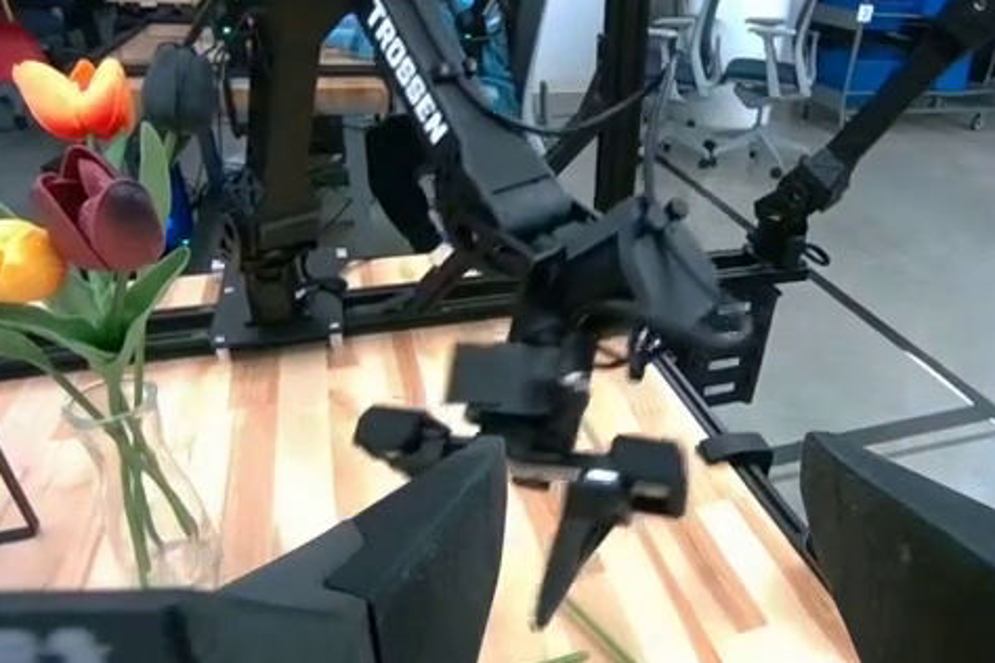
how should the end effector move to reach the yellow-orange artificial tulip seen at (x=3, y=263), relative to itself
21.4 cm left, 0.4 cm up, 12.8 cm forward
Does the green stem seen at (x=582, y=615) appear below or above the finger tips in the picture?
below
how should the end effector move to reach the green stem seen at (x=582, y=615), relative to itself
2.2 cm left, 26.4 cm down, 26.3 cm forward
